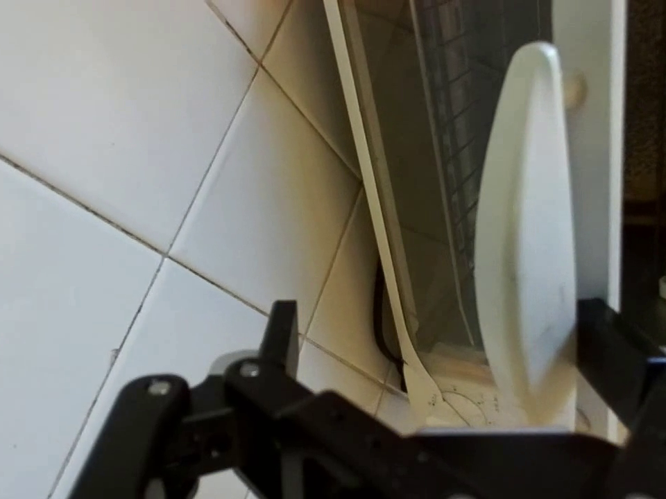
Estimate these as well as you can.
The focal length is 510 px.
(1) How far away from the viewer does the pale handle seen at 526,229 sit?
Solution: Approximately 4.9 in
(2) Find the depth of the counter tiles seen at 66,152.
Solution: Approximately 7.6 in
(3) what depth is the surface at 118,239 at
Solution: Approximately 8.4 in
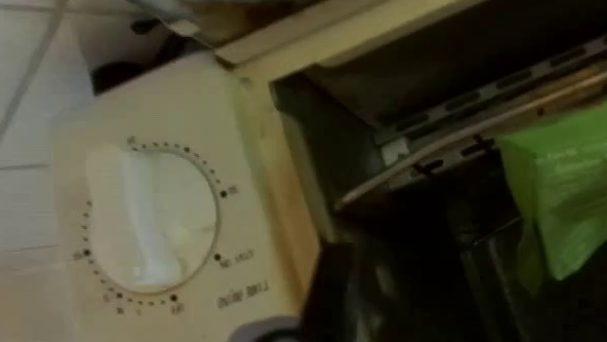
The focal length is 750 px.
(4) How far away from the viewer does the slotted metal rail seen at 599,43 sit?
Solution: Approximately 10.1 in
(5) Find the depth of the surface at 276,290.
Solution: Approximately 7.9 in
(6) what depth is the surface at 24,285 at
Solution: Approximately 18.2 in
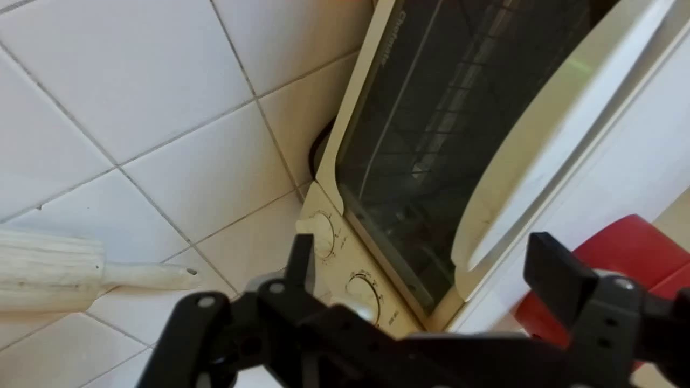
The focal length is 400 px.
(7) How far away from the viewer does the surface at 166,35 sit?
Solution: Approximately 10.0 in
(8) Find the depth of the surface at 62,196.
Solution: Approximately 11.3 in
(9) what depth is the door handle seen at 533,145 at
Solution: Approximately 6.6 in
